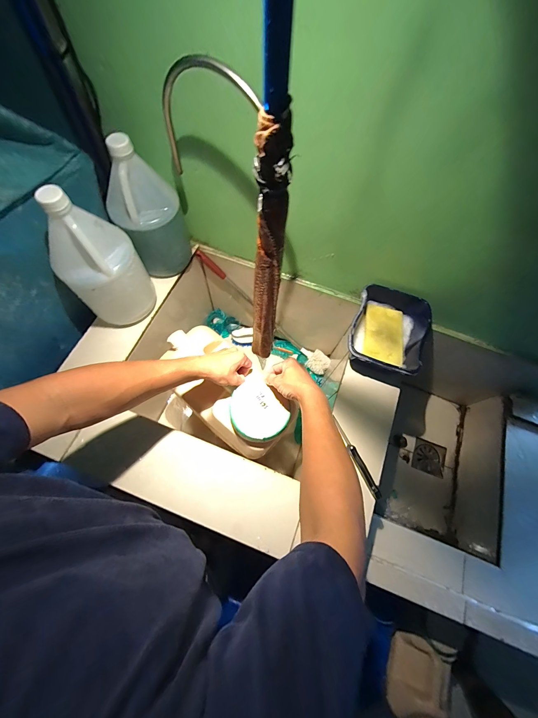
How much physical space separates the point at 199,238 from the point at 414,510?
1062mm

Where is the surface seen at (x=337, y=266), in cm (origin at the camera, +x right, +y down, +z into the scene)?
(16.9, -22.8, 67.9)

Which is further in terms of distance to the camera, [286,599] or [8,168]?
[8,168]

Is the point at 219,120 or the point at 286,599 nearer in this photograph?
the point at 286,599

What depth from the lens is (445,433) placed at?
3.330ft

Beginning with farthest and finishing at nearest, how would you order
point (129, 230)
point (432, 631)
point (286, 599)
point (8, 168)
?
1. point (432, 631)
2. point (129, 230)
3. point (8, 168)
4. point (286, 599)

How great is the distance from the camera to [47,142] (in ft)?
1.63

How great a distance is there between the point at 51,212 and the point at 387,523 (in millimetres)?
959

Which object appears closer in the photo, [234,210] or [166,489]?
[166,489]

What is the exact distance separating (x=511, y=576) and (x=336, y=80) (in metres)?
1.07

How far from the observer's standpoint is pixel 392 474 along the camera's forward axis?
914mm

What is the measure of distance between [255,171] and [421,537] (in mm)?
865

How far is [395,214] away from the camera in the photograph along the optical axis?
561mm

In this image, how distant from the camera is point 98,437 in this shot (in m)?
0.59

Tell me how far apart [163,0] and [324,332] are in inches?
34.56

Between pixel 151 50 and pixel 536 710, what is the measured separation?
8.141 ft

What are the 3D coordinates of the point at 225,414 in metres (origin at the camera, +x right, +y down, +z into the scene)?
(-0.092, 0.119, 0.586)

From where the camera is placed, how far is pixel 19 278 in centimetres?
52.6

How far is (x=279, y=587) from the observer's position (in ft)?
0.75

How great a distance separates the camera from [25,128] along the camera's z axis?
1.506 feet

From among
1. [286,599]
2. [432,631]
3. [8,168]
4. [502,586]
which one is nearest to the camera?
[286,599]

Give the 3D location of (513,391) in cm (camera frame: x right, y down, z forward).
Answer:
(74.8, 9.9, 84.2)

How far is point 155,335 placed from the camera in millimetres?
1126
